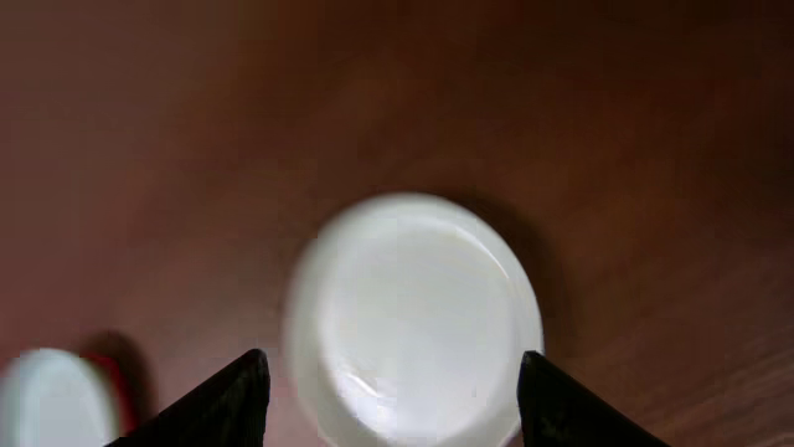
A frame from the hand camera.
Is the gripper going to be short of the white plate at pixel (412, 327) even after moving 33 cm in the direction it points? Nope
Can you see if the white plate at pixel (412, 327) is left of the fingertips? Nope
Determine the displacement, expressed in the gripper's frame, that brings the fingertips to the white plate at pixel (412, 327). Right 1.3 cm / down 11.4 cm / forward 15.6 cm
